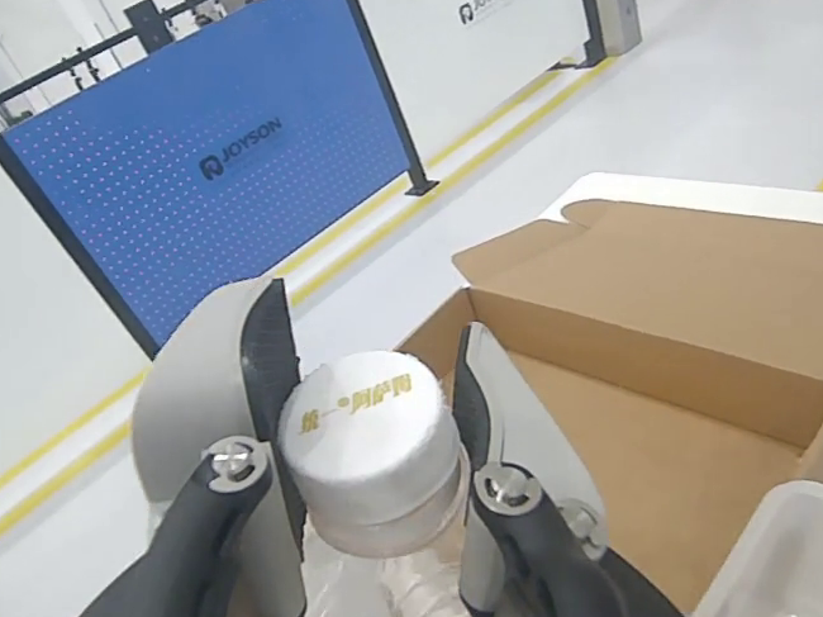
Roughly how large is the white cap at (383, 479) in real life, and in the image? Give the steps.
Real span: about 4.0 cm
Opposite edges: (338, 361), (411, 550)
Apparent span = sqrt((411 - 338)^2 + (550 - 361)^2) = 203 px
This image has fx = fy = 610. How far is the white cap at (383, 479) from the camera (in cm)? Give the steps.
Distance = focal length * real span / apparent span = 610 * 4.0 / 203 = 12.0 cm
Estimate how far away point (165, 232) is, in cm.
233.0
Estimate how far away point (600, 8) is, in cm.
327.2
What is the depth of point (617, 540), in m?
0.405
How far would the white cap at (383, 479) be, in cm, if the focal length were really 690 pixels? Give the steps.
Distance = focal length * real span / apparent span = 690 * 4.0 / 203 = 13.6 cm
